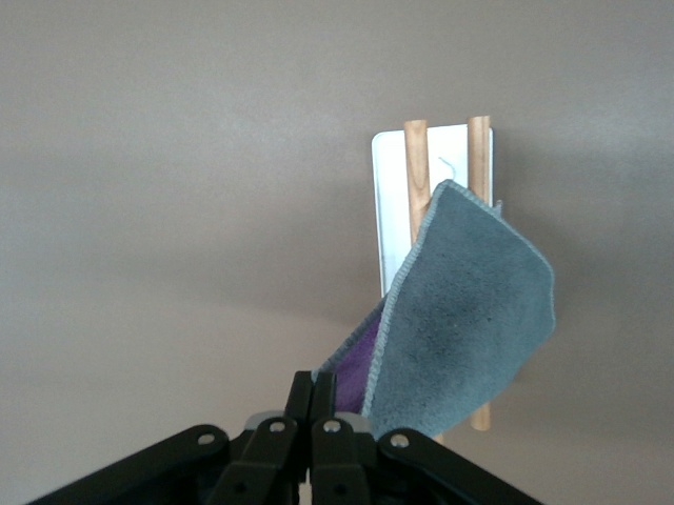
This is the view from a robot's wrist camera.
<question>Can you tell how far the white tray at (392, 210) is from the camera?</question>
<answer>38.8 cm</answer>
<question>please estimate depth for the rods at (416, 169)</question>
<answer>25.7 cm</answer>
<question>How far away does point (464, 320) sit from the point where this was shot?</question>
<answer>21.4 cm</answer>
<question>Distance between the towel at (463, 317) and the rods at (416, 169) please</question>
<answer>9.8 cm</answer>
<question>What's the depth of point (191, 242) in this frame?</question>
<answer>43.2 cm</answer>
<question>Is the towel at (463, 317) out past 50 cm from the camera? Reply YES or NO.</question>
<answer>NO</answer>
